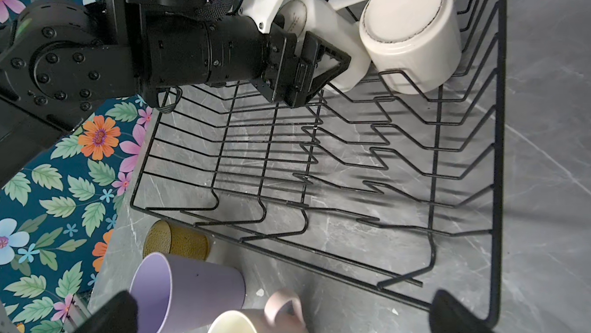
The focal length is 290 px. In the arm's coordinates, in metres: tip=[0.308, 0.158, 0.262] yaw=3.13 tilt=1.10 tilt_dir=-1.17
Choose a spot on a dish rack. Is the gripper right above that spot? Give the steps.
Dish rack: pixel (354, 184)
Spot straight below the gripper: (446, 309)
Error right in the picture ~ -0.068 m
Error up in the picture ~ 0.124 m
Picture right, in the arm's axes = (cos(yaw), sin(yaw)) = (cos(3.13), sin(3.13)) = (-1.000, 0.012)
Picture up, in the arm's axes = (-sin(yaw), cos(yaw)) = (-0.012, -1.000)
Move = error right * picture right + error up * picture up = -0.068 * (-1.000, 0.012) + 0.124 * (-0.012, -1.000) = (0.067, -0.125) m
Goal = tip + move = (0.308, 0.158) + (0.067, -0.125) = (0.375, 0.033) m
Length of the move = sqrt(0.067**2 + (-0.125)**2) = 0.142 m
Lined up (within 0.02 m)? 0.142 >= 0.02, so no
